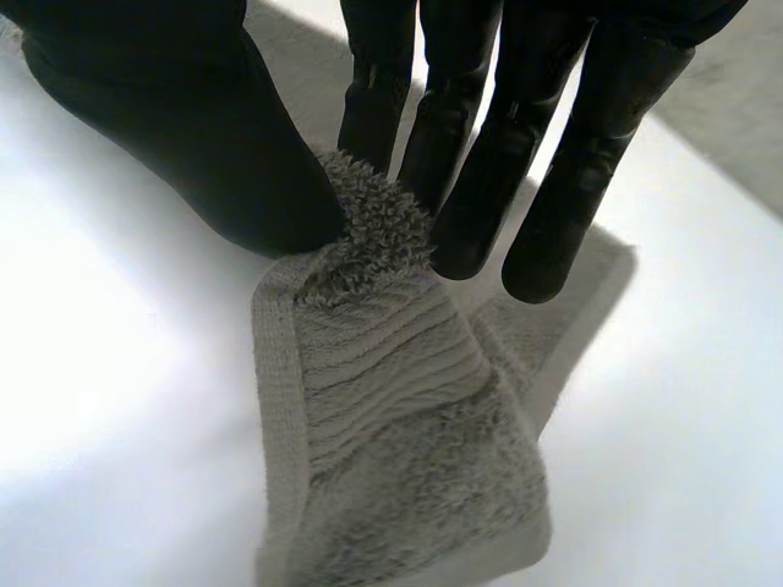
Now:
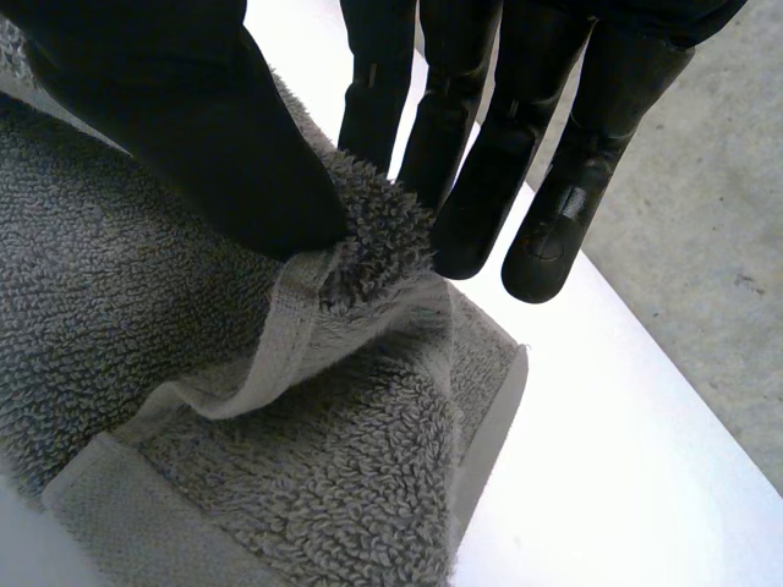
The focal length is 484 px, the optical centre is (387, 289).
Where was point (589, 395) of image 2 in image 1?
[710, 298]
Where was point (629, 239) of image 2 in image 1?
[762, 150]
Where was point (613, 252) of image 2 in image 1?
[746, 166]
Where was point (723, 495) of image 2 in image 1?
out of view
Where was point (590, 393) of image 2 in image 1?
[711, 295]
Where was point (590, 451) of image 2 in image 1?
[708, 341]
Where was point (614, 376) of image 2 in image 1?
[742, 280]
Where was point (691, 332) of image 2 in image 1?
out of view
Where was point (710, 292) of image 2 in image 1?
out of view
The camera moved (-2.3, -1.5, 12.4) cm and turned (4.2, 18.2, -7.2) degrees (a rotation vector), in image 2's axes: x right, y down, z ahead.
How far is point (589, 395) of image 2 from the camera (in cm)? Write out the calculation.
Same point in image 1: (710, 298)
Lens distortion: small
Without the rotation = (710, 298) rotated by (-4.2, -18.2, 7.2) degrees = (518, 356)
Shift in x = 518 - 589 = -71 px
Pixels from centre = 518 - 387 = 131 px
Depth = (focal length × move right - pixels from centre × move ahead) / shift = (484 × (-2.3) - 131 × 12.4) / (-71) = (-1113.2 - 1624.4) / (-71) = -2737.6 / (-71) = 38.6 cm
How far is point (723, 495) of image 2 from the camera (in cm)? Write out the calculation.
Same point in image 1: out of view, so can't triangulate
Depth ≈ 43.8 cm
